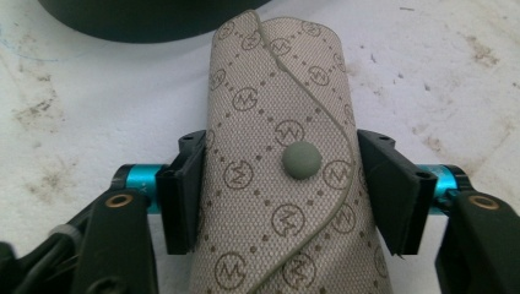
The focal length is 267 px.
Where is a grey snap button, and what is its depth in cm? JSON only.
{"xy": [301, 160], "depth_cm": 7.4}
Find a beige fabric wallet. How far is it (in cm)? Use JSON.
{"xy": [282, 92], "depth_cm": 8.8}
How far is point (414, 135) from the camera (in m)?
0.121
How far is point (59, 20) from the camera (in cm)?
14.2
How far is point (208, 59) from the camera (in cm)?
13.6
